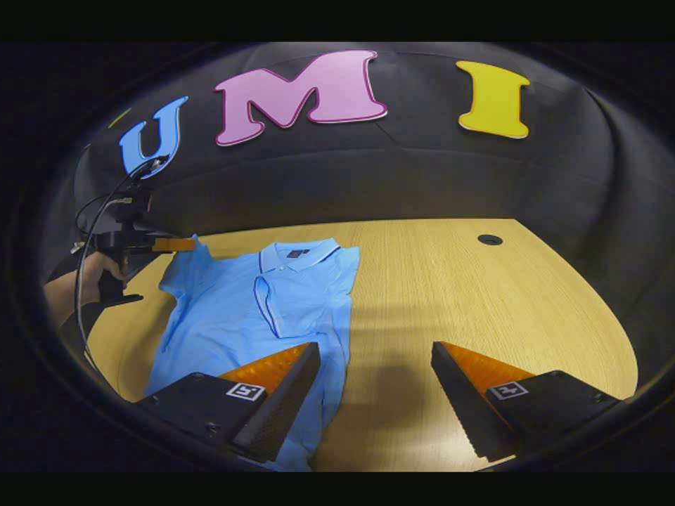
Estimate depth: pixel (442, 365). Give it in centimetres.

10.7 cm.

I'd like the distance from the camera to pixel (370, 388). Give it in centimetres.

20.6 cm.

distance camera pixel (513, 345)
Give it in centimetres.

20.0 cm.

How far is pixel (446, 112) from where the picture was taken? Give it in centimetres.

33.6 cm.

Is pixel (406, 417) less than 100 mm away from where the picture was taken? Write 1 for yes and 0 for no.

0

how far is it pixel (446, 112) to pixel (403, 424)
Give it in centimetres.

58.3 cm.

